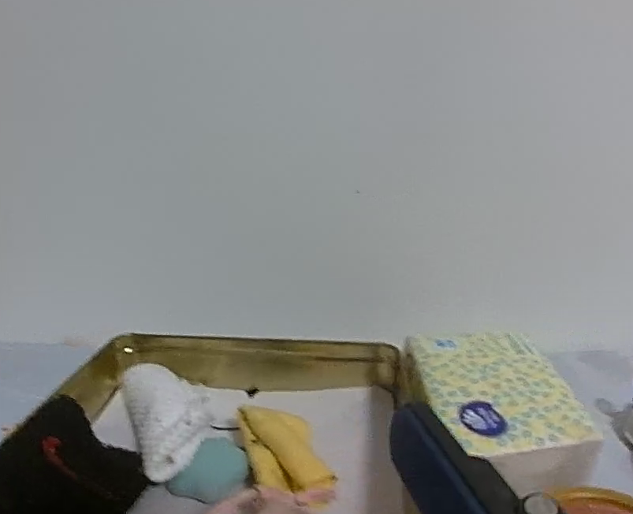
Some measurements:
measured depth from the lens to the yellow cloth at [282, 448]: 8.9 inches.
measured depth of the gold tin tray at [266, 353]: 12.2 inches.
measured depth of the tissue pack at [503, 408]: 8.7 inches.
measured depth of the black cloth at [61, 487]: 6.8 inches.
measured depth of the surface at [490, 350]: 11.0 inches.
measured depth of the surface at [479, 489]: 3.1 inches.
